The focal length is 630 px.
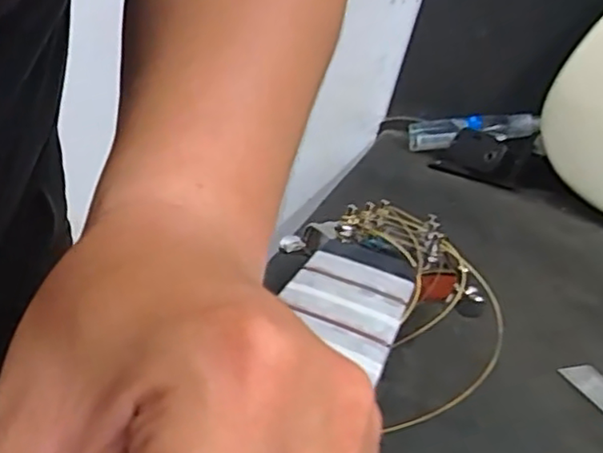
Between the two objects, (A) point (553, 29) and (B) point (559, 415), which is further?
(A) point (553, 29)

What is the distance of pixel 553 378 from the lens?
0.429 metres

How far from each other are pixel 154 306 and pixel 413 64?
2.238ft

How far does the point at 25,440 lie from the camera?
0.113 m

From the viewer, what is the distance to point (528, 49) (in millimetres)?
665

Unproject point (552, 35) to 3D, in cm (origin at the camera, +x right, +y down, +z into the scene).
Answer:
(21.1, -16.6, 64.2)

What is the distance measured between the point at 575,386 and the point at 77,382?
37.7cm

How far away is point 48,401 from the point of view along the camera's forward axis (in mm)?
115

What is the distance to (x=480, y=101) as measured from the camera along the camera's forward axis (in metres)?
0.716

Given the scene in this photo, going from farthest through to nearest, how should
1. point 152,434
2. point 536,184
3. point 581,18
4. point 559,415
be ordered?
point 536,184
point 581,18
point 559,415
point 152,434

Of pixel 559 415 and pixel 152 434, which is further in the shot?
pixel 559 415

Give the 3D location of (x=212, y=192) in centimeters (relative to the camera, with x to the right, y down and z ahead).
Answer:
(-2.7, -0.9, 17.8)

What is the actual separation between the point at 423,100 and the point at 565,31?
0.160m

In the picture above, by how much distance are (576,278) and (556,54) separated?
21.2cm

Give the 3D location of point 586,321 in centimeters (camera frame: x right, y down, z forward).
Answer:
(19.1, 7.0, 49.3)

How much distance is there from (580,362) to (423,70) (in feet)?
1.318

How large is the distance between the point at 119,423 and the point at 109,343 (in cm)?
1.5

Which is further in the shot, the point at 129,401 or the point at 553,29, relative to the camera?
the point at 553,29

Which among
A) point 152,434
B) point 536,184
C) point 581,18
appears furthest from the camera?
point 536,184

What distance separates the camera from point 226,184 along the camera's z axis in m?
0.184

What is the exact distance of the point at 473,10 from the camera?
0.701 metres

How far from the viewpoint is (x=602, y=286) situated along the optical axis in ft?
1.781

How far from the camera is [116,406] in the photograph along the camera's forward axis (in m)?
0.105
